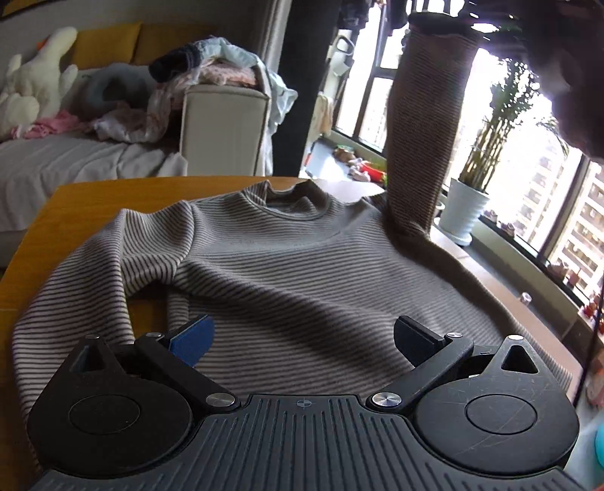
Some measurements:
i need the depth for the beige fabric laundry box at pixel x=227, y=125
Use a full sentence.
The beige fabric laundry box at pixel x=227, y=125 sits 72.3 cm from the camera.
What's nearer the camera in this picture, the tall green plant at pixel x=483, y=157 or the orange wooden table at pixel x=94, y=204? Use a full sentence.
Weighing the tall green plant at pixel x=483, y=157 against the orange wooden table at pixel x=94, y=204 for camera distance, the nearer is the orange wooden table.
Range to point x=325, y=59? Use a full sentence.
The camera sees point x=325, y=59 at a depth of 117.1 cm.
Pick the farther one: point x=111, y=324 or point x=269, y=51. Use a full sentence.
Of the pair point x=111, y=324 and point x=269, y=51, the one farther out is point x=269, y=51.
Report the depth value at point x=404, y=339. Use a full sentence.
Looking through the camera, point x=404, y=339 is about 12.3 cm away.
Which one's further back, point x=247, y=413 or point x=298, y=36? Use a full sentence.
Of point x=247, y=413 and point x=298, y=36, the one farther from the camera is point x=298, y=36.
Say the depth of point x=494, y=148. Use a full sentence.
From where the picture was taken, point x=494, y=148 is about 146.0 cm away.
